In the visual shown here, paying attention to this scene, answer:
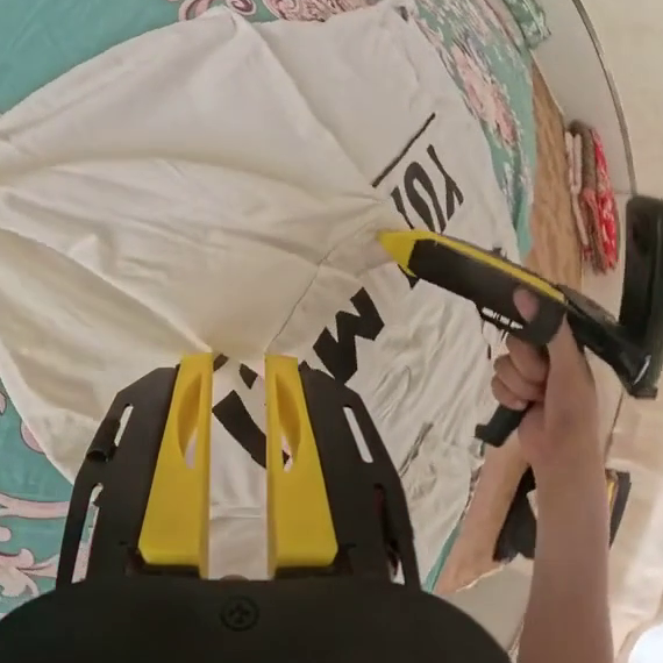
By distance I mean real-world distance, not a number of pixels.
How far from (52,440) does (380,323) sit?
231 millimetres

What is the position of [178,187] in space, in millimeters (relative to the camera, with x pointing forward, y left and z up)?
(149, 75, 77)

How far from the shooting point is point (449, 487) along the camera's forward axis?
1.281ft

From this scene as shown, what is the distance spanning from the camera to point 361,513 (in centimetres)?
6.9

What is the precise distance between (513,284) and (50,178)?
24.7 cm

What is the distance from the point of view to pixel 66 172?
0.365 ft

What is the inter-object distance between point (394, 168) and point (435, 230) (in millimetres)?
76

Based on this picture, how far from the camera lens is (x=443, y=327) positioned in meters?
0.329

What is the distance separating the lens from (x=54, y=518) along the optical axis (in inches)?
4.11

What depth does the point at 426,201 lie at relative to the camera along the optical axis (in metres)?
0.296

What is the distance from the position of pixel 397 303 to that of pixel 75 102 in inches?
10.14

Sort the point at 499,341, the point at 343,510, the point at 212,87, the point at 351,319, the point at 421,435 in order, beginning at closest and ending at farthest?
1. the point at 343,510
2. the point at 212,87
3. the point at 351,319
4. the point at 421,435
5. the point at 499,341

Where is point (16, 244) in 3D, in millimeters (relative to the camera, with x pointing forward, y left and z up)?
(98, 136, 44)

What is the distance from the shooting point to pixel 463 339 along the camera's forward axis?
0.369 metres

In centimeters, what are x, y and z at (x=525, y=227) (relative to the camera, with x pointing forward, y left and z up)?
(55.0, -36.2, 19.0)

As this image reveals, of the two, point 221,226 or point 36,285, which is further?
point 221,226

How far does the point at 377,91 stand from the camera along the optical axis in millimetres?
248

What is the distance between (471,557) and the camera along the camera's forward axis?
1.924 ft

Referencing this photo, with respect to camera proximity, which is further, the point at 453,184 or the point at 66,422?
the point at 453,184

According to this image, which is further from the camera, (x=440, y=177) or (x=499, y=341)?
(x=499, y=341)

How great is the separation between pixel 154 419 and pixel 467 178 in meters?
0.411

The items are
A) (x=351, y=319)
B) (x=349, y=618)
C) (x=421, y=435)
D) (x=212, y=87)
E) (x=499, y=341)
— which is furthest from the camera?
(x=499, y=341)

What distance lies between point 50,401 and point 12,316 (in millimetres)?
44
